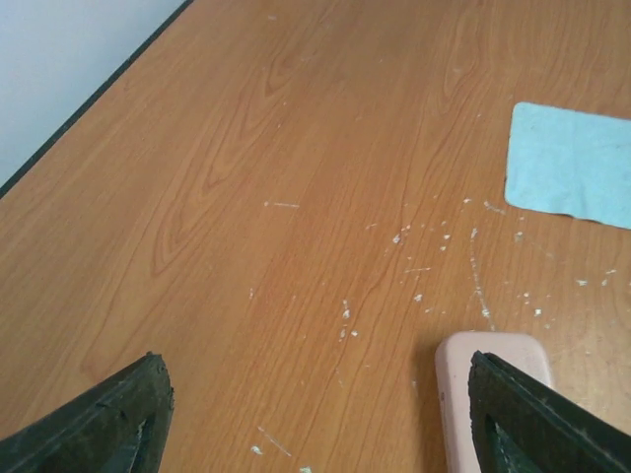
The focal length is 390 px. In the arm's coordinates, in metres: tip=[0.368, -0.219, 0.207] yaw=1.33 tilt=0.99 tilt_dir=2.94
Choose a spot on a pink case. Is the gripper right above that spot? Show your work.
Pink case: at (518, 349)
Where the gripper would land: (335, 440)
Offset right in the picture ≈ 0.125 m
Offset up in the picture ≈ 0.052 m
Picture right, in the arm's axes = (cos(yaw), sin(yaw)) = (cos(1.33), sin(1.33)) = (0.238, 0.971)
Picture up, in the arm's axes = (-sin(yaw), cos(yaw)) = (-0.971, 0.238)
Move = offset right * picture right + offset up * picture up = 0.125 * (0.238, 0.971) + 0.052 * (-0.971, 0.238) = (-0.021, 0.134) m
New position = tip + move = (0.368, -0.219) + (-0.021, 0.134) = (0.347, -0.085) m
Distance to move = sqrt((-0.021)^2 + 0.134^2) = 0.136 m
Lined up (within 0.02 m)? 0.136 >= 0.02, so no
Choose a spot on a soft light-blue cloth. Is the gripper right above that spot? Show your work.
Soft light-blue cloth: at (568, 167)
Where the gripper would land: (335, 440)
Offset right in the picture ≈ 0.231 m
Offset up in the picture ≈ 0.234 m
Picture right, in the arm's axes = (cos(yaw), sin(yaw)) = (cos(1.33), sin(1.33)) = (0.238, 0.971)
Picture up, in the arm's axes = (-sin(yaw), cos(yaw)) = (-0.971, 0.238)
Move = offset right * picture right + offset up * picture up = 0.231 * (0.238, 0.971) + 0.234 * (-0.971, 0.238) = (-0.172, 0.280) m
New position = tip + move = (0.368, -0.219) + (-0.172, 0.280) = (0.196, 0.061) m
Distance to move = sqrt((-0.172)^2 + 0.280^2) = 0.329 m
Lined up (within 0.02 m)? 0.329 >= 0.02, so no
